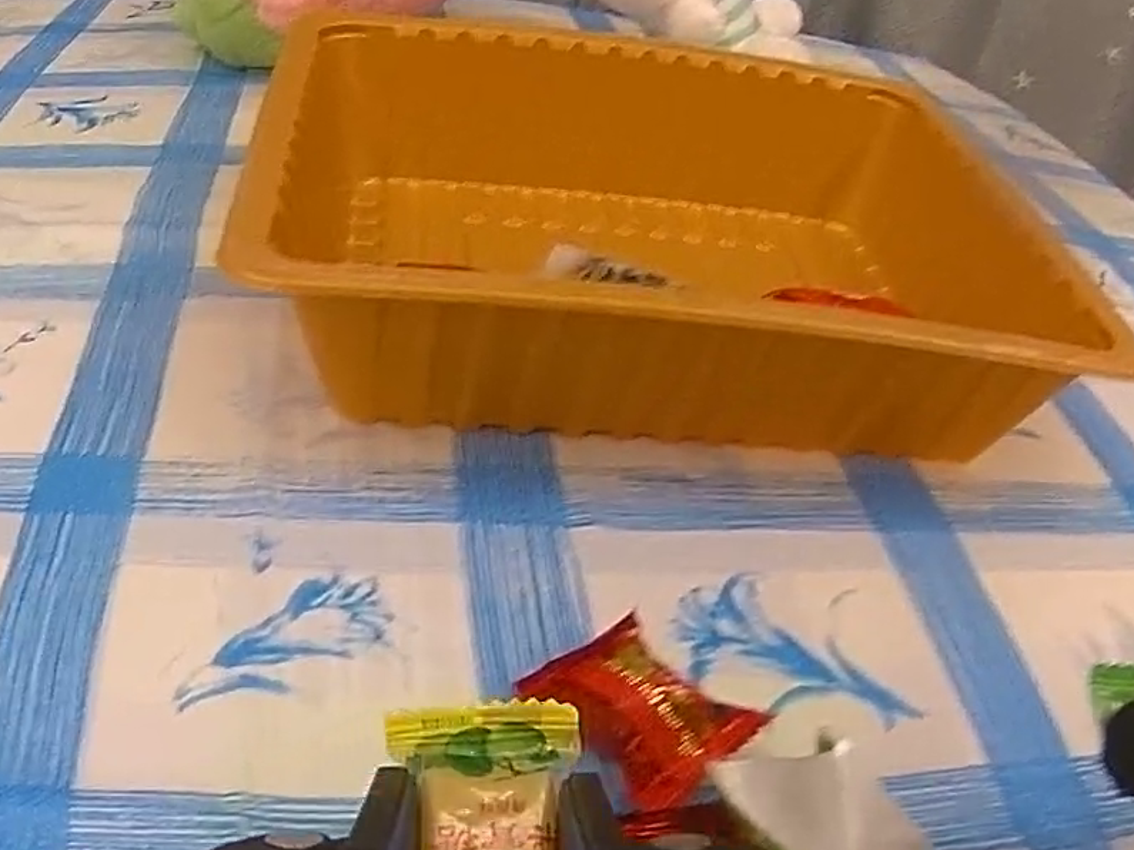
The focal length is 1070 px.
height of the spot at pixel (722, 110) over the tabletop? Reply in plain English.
It's 4.8 centimetres up.
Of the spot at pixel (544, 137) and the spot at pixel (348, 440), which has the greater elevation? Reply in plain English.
It's the spot at pixel (544, 137).
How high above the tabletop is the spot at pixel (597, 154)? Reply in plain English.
Its height is 2.2 centimetres.
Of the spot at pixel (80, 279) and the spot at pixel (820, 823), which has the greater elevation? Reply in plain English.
It's the spot at pixel (820, 823).
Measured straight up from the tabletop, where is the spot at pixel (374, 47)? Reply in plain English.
Its height is 5.8 centimetres.
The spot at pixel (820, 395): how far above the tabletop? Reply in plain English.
Its height is 2.7 centimetres.
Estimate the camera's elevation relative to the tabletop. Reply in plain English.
The camera is at 18.6 centimetres.
